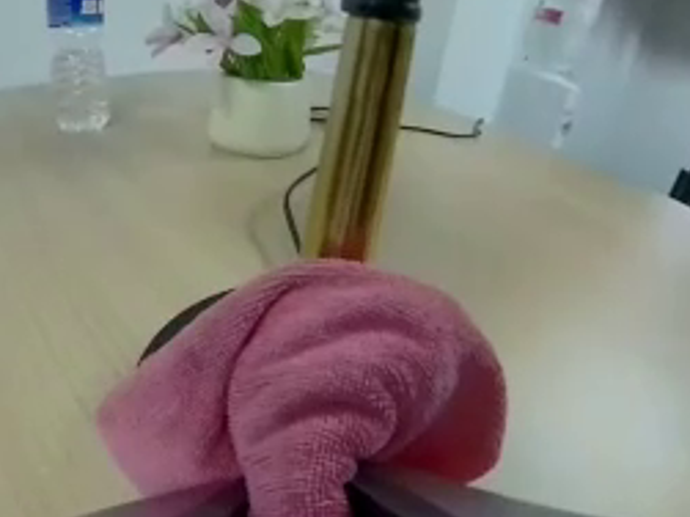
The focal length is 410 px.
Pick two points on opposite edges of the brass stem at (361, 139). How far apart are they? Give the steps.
True size ≈ 1.8 cm
Edges: (324, 132), (394, 146)
Size in the image = sqrt((394 - 324)^2 + (146 - 132)^2) = 71 px
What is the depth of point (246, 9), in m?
0.336
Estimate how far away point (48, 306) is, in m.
0.201
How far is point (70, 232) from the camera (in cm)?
26.4
